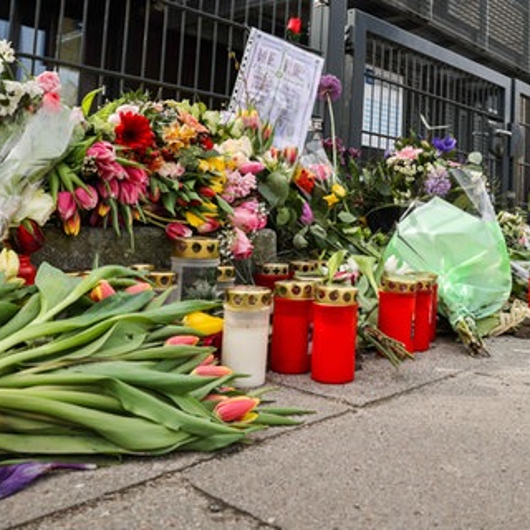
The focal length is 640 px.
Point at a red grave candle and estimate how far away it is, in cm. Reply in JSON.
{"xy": [333, 333], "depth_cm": 85.9}
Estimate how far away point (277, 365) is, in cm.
92.1
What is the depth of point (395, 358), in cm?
94.0
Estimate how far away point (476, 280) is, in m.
1.204
